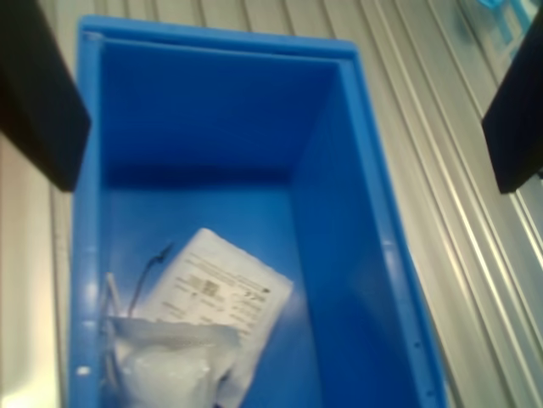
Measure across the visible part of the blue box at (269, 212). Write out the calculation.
Physical size ≈ 14.8 cm
Opposite edges: (74, 211), (397, 213)
Apparent size = √((397 − 74)² + (213 − 211)²) = 323 px
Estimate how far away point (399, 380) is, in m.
0.232
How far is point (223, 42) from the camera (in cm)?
28.3
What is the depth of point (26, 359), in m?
0.297
